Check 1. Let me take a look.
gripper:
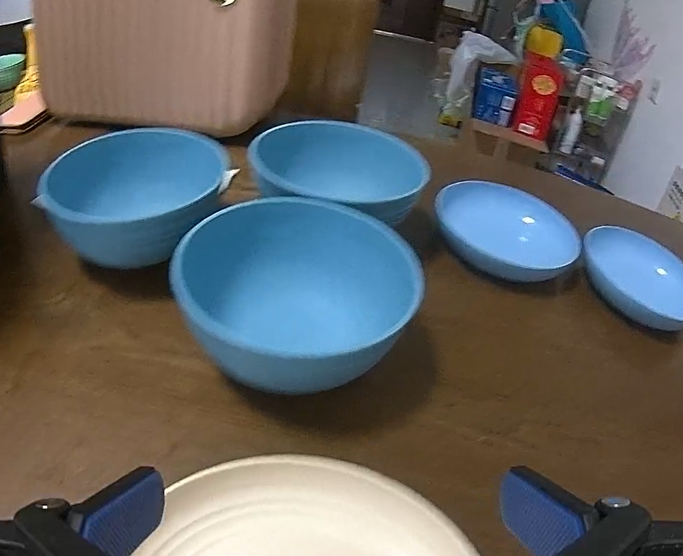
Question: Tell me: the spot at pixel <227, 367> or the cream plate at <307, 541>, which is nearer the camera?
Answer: the cream plate at <307, 541>

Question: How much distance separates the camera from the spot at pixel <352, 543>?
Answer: roughly 253 mm

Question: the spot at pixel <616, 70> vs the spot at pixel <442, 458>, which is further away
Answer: the spot at pixel <616, 70>

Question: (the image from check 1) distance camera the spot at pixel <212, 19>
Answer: roughly 504 mm

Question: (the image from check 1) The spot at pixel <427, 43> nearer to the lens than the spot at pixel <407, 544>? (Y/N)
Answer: N

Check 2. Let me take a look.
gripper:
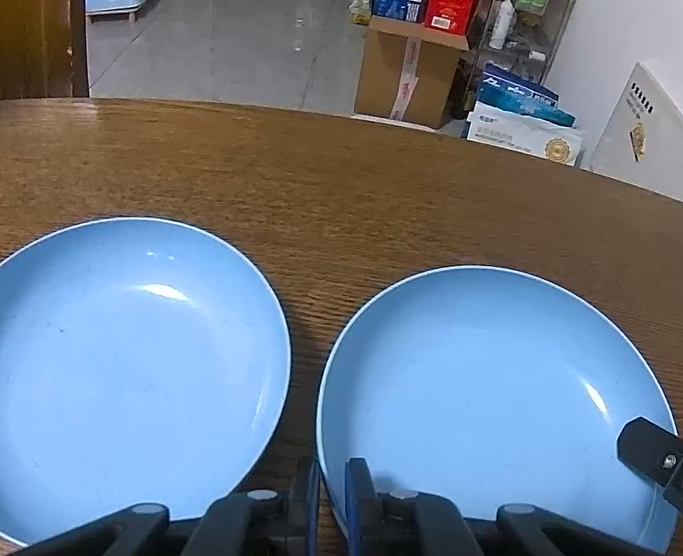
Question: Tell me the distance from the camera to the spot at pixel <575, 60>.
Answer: roughly 1429 mm

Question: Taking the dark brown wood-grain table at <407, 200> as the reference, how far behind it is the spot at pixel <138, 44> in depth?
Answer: roughly 1735 mm

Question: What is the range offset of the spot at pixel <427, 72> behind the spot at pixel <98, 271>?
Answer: roughly 1387 mm

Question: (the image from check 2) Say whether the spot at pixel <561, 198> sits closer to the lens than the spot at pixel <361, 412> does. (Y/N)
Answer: N

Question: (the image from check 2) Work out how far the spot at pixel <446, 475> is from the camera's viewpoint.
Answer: roughly 183 mm

